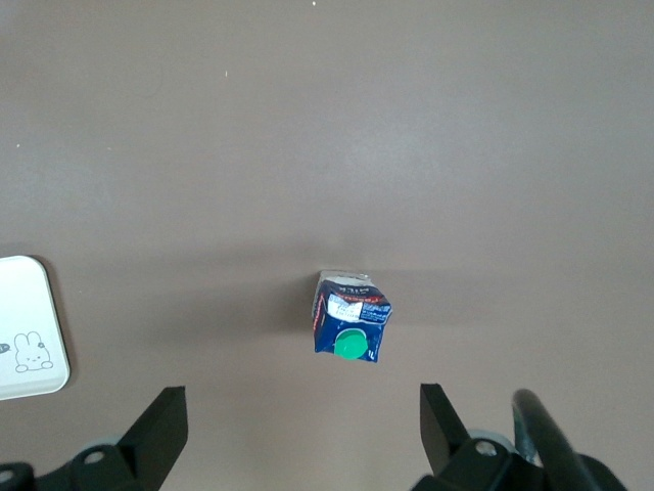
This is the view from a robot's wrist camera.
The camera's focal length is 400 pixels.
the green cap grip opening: 3.2 cm
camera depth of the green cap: 39.9 cm
